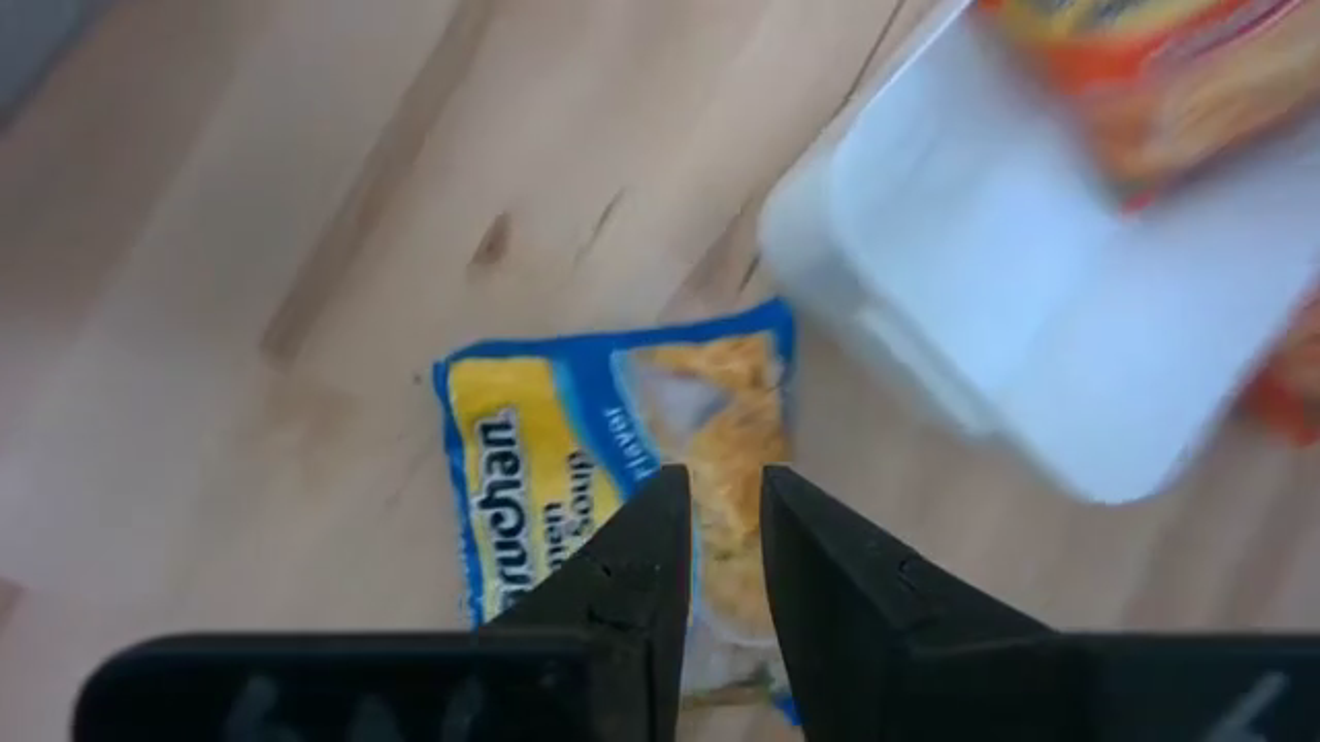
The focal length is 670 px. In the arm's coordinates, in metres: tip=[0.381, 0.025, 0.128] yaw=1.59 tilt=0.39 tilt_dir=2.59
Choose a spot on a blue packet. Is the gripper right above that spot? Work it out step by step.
Blue packet: pixel (617, 475)
Spot straight below the gripper: (628, 431)
Gap right in the picture ~ -0.003 m
Gap up in the picture ~ -0.014 m
Picture right, in the arm's axes = (cos(yaw), sin(yaw)) = (cos(1.59), sin(1.59)) = (-0.019, 1.000)
Picture up, in the arm's axes = (-sin(yaw), cos(yaw)) = (-1.000, -0.019)
Move = gap right * picture right + gap up * picture up = -0.003 * (-0.019, 1.000) + (-0.014) * (-1.000, -0.019) = (0.014, -0.003) m
Goal = tip + move = (0.381, 0.025) + (0.014, -0.003) = (0.395, 0.022) m
Distance to move = sqrt(0.014**2 + (-0.003)**2) = 0.014 m
Lined up (within 0.02 m)? 0.014 < 0.02, so yes
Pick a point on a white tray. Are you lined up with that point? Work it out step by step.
White tray: pixel (1052, 310)
Spot straight below the gripper: (628, 431)
Gap right in the picture ~ 0.176 m
Gap up in the picture ~ 0.043 m
Picture right, in the arm's axes = (cos(yaw), sin(yaw)) = (cos(1.59), sin(1.59)) = (-0.019, 1.000)
Picture up, in the arm's axes = (-sin(yaw), cos(yaw)) = (-1.000, -0.019)
Move = gap right * picture right + gap up * picture up = 0.176 * (-0.019, 1.000) + 0.043 * (-1.000, -0.019) = (-0.046, 0.175) m
Goal = tip + move = (0.381, 0.025) + (-0.046, 0.175) = (0.335, 0.200) m
Distance to move = sqrt((-0.046)**2 + 0.175**2) = 0.181 m
Lined up (within 0.02 m)? 0.181 >= 0.02, so no
